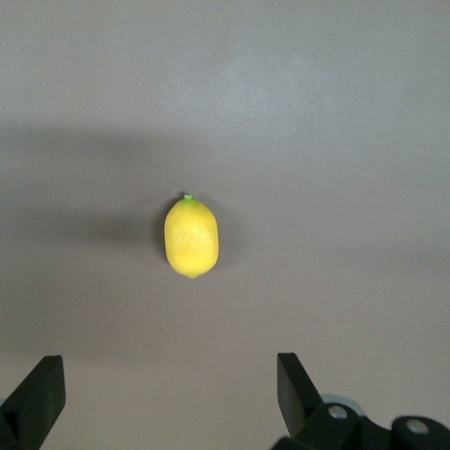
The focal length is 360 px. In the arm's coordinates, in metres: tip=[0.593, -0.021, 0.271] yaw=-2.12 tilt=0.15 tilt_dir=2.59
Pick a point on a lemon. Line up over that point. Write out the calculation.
Lemon: pixel (189, 225)
Where the gripper would land: (182, 226)
Gap right in the image ≈ 0.008 m
Gap up in the image ≈ 0.001 m
Image right, in the arm's axes = (cos(yaw), sin(yaw)) = (cos(-2.12), sin(-2.12)) = (-0.522, -0.853)
Image up, in the arm's axes = (-sin(yaw), cos(yaw)) = (0.853, -0.522)
Move = gap right × image right + gap up × image up = 0.008 × (-0.522, -0.853) + 0.001 × (0.853, -0.522) = (-0.003, -0.007) m
Goal = tip + move = (0.593, -0.021) + (-0.003, -0.007) = (0.590, -0.028) m
Length of the move = √((-0.003)² + (-0.007)²) = 0.008 m
Already lined up (within 0.02 m)? 0.008 < 0.02, so yes
